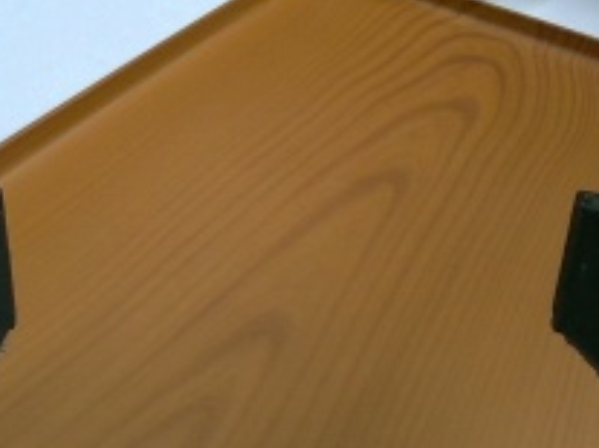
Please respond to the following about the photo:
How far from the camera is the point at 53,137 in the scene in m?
0.28

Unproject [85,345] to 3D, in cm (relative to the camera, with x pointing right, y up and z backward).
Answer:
(-7.5, -4.3, -21.6)

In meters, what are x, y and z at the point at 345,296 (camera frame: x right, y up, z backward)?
(0.017, -0.027, -0.245)

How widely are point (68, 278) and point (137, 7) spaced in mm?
218

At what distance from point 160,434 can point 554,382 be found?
135 mm

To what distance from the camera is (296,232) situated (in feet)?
0.86

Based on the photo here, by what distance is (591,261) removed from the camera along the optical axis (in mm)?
95

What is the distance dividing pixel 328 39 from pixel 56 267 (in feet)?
0.70

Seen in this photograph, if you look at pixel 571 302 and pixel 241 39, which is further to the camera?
pixel 241 39

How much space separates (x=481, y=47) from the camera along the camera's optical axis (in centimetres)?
37.8

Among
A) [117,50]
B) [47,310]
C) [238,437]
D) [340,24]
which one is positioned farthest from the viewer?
[340,24]

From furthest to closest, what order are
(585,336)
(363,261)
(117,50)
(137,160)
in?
(117,50) → (137,160) → (363,261) → (585,336)

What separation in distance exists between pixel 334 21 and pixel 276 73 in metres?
0.07

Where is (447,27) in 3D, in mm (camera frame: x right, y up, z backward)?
(90, 121, -390)

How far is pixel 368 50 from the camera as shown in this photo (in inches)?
14.30

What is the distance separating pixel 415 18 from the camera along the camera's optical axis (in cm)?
39.4

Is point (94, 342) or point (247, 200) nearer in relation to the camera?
point (94, 342)

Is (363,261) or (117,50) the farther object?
(117,50)

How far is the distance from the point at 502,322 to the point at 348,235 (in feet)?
0.22

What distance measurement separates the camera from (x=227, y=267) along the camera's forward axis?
0.25m

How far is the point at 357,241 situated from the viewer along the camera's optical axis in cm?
26.5

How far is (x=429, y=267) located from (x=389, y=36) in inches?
6.88

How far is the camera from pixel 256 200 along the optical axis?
10.74 inches
